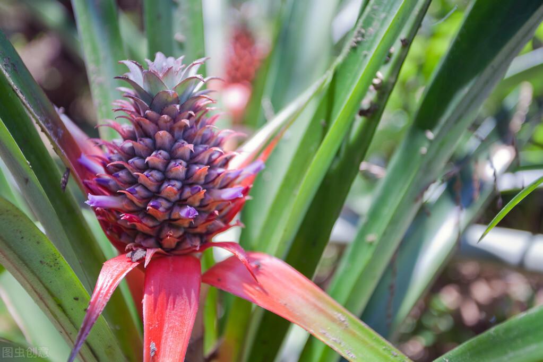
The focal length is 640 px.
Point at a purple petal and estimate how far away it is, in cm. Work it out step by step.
Pixel: (105, 201)
Edge pixels: (86, 200), (123, 202)
Size in the image = sqrt((123 - 86)^2 + (202 - 200)^2) = 37 px
Actual size ≈ 1.8 cm
Distance from the camera = focal length * actual size / size in the image = 640 * 1.8 / 37 = 31.1 cm
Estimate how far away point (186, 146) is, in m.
0.316
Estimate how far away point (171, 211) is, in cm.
31.6
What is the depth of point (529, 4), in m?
0.316
